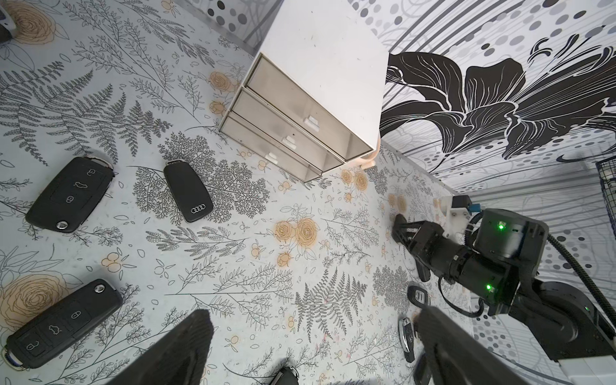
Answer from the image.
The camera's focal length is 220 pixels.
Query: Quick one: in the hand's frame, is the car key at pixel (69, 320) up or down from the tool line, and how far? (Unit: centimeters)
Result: Down by 7.9 centimeters.
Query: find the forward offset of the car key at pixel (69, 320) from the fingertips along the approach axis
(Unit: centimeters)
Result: 5.3 centimeters.
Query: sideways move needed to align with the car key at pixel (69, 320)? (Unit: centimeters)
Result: Left by 20.0 centimeters.
